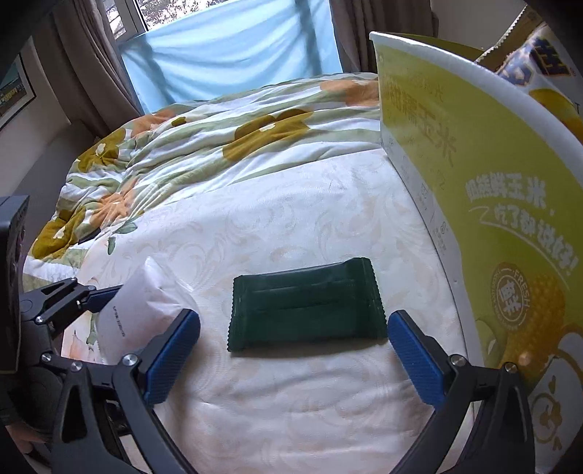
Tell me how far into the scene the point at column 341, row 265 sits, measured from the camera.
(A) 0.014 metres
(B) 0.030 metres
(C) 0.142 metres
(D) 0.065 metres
(C)

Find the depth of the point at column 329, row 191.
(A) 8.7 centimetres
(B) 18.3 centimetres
(B)

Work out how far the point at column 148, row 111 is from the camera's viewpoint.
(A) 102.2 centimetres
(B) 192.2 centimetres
(A)

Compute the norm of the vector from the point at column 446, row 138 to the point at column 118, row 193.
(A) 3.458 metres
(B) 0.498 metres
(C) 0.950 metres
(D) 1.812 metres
(C)

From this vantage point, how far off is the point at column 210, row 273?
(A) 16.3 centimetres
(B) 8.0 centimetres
(A)

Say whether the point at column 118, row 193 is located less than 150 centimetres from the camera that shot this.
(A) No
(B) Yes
(B)

